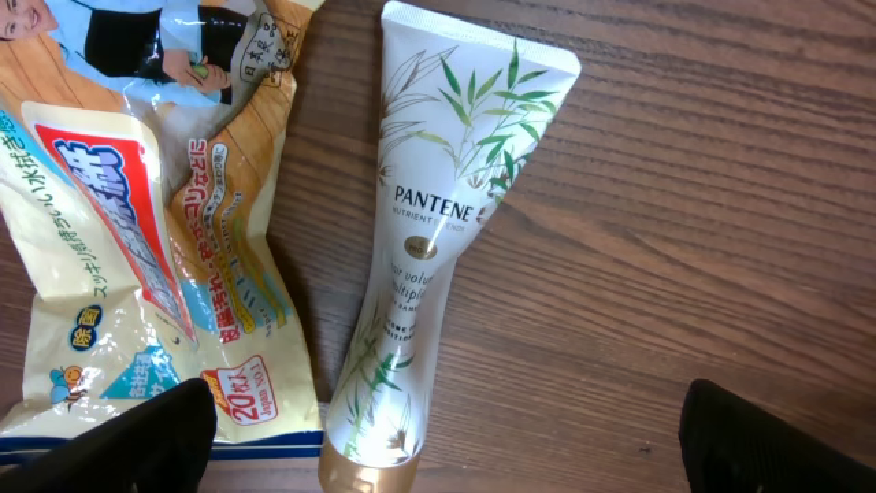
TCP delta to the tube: 0.6 inches right, then 2.2 inches up, then 4.0 inches forward
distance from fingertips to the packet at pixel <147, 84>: 5.0 inches
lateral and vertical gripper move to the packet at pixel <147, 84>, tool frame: 3.5 inches left, then 2.3 inches up
